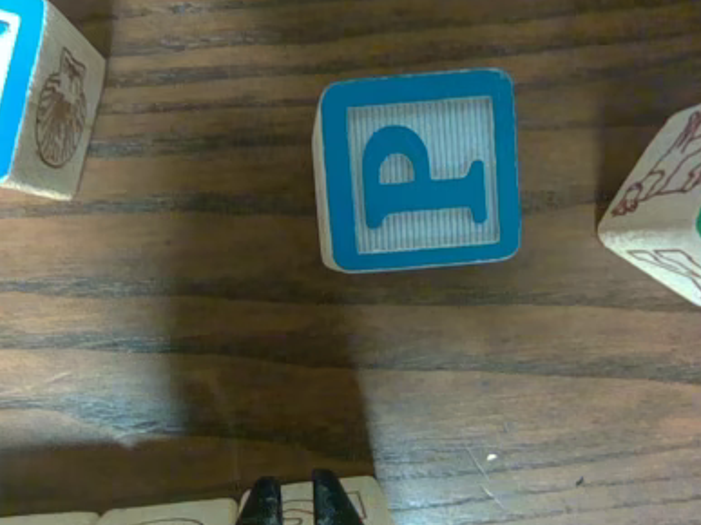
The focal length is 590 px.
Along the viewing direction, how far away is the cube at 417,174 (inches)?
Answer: Depth: 3.6 in.
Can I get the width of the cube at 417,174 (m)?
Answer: About 0.031 m.
